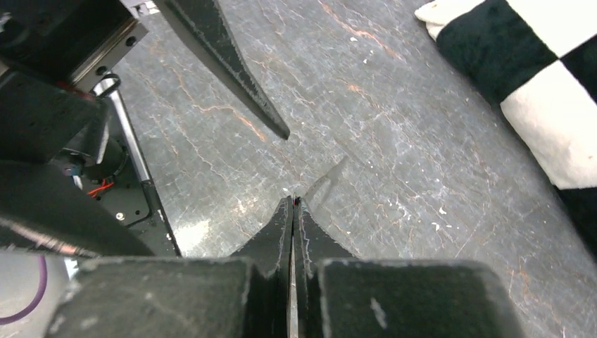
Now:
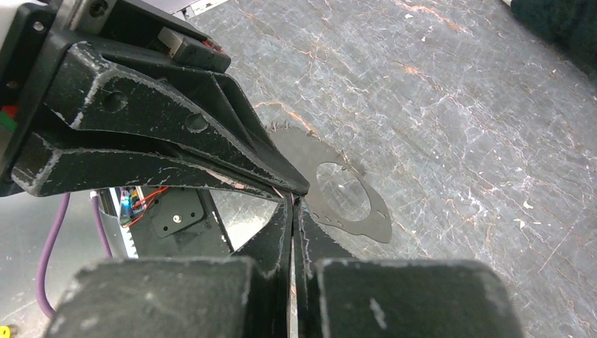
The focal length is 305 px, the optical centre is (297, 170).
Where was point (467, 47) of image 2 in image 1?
[400, 72]
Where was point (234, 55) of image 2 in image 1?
[188, 58]
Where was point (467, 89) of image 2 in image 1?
[399, 108]
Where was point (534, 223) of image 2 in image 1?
[447, 226]
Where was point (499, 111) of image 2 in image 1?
[424, 130]
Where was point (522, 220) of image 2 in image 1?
[438, 223]
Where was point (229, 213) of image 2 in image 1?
[175, 211]
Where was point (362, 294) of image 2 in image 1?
on the gripper
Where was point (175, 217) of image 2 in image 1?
[118, 214]
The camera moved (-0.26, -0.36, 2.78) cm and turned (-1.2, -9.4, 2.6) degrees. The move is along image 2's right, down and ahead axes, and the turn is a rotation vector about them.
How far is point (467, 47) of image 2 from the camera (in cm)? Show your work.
In image 1: (400, 72)
Lens distortion: small
With the camera's turn undone = (400, 72) rotated by (1.2, 9.4, -2.6) degrees = (455, 51)
Disparity in x = 455 - 467 = -12 px
Pixels from centre = 455 - 297 = 158 px
Depth = (focal length * move right - pixels from centre * move ahead) / disparity = (305 * (-0.26) - 158 * 2.78) / (-12) = (-79.3 - 439.24) / (-12) = -518.54 / (-12) = 43.2 cm
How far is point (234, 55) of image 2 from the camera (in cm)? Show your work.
In image 1: (188, 58)
Lens distortion: small
With the camera's turn undone = (188, 58) rotated by (1.2, 9.4, -2.6) degrees = (236, 60)
Disparity in y = 60 - 55 = 5 px, too small to triangulate
Estimated depth ≈ 47.5 cm
